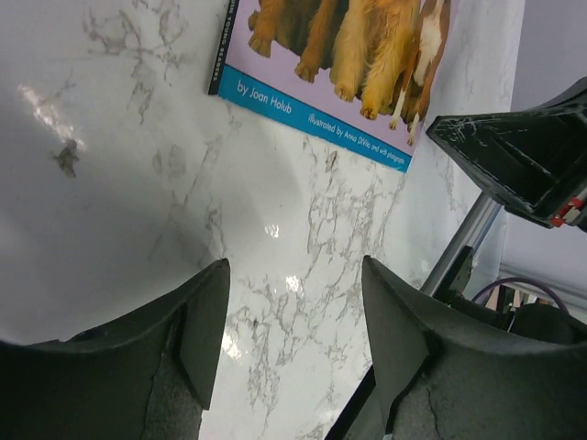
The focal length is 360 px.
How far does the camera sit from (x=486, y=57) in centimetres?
33.9

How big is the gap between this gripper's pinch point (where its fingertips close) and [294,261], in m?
0.05

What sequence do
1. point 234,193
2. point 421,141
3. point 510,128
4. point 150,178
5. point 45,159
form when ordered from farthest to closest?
point 421,141, point 510,128, point 234,193, point 150,178, point 45,159

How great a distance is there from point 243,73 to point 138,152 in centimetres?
4.8

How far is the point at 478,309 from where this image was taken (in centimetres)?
41.5

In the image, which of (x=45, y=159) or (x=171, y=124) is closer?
(x=45, y=159)

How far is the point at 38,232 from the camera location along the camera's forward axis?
0.10m

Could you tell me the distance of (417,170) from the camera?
0.29m

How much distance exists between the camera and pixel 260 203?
6.48 inches

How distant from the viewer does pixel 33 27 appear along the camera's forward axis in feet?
0.29

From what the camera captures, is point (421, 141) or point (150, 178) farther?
point (421, 141)

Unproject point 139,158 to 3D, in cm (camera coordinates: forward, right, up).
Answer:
(11.6, -5.2, 2.1)

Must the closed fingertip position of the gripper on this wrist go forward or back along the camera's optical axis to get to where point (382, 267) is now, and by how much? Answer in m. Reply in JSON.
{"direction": "back", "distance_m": 0.020}

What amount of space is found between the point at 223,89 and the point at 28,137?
6.1 cm

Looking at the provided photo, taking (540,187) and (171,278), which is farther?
(540,187)

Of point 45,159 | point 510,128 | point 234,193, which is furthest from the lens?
point 510,128

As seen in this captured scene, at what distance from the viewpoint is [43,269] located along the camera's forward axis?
0.342 feet

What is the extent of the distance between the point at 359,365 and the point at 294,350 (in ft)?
0.38

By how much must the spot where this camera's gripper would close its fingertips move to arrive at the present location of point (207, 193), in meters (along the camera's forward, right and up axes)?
(-0.008, -0.034, 0.029)

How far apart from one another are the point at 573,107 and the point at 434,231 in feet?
0.58

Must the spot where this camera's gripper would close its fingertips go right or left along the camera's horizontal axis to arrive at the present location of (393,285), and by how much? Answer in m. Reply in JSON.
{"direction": "right", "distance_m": 0.030}

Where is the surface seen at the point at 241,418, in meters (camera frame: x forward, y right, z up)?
(0.202, -0.032, -0.112)

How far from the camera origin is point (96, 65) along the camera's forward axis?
0.10 metres

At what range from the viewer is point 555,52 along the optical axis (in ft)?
1.46

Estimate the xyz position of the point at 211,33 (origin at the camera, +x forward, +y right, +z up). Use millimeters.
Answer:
(123, -30, 65)

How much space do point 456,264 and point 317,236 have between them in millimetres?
315

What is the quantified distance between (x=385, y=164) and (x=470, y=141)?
0.188 feet
